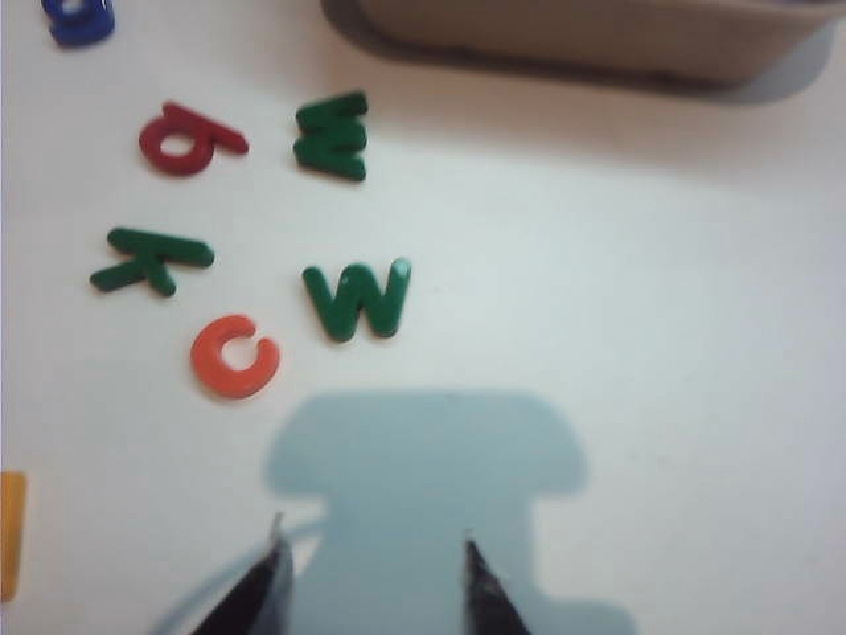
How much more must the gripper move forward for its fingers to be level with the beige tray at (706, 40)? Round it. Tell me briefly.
The approach depth from the fingertips to the beige tray at (706, 40) is about 14cm.

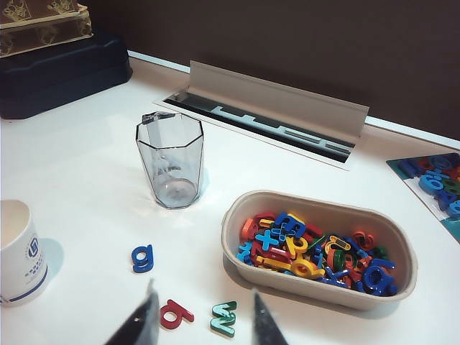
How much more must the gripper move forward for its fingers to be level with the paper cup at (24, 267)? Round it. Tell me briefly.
The approach depth from the fingertips to the paper cup at (24, 267) is about 14cm.

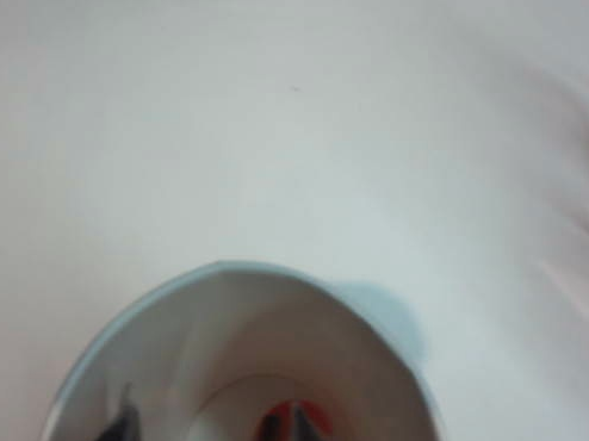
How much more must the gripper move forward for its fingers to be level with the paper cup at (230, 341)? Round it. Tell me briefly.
The approach depth from the fingertips to the paper cup at (230, 341) is about 4cm.

